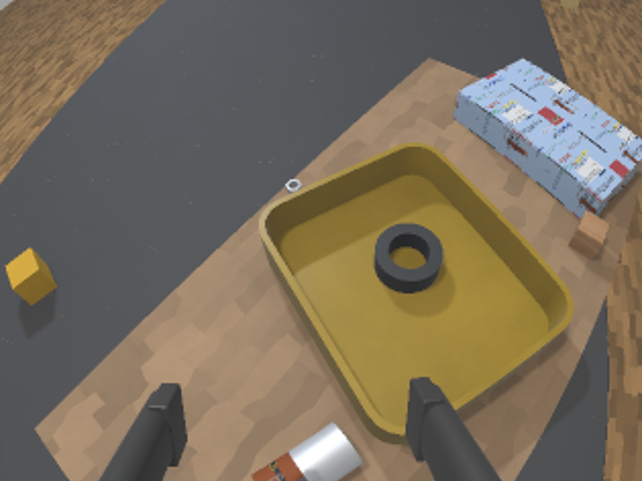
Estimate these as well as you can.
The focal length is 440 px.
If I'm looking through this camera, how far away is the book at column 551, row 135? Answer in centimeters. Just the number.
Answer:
37.7
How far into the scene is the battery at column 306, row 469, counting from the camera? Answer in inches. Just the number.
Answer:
9.2
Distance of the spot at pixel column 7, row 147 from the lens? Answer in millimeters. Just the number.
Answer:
1944
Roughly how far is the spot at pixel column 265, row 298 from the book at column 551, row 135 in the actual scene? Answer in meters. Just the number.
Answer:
0.302
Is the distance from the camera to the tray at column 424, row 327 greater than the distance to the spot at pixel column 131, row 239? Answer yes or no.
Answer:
no
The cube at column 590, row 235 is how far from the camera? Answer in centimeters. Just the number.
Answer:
32.3
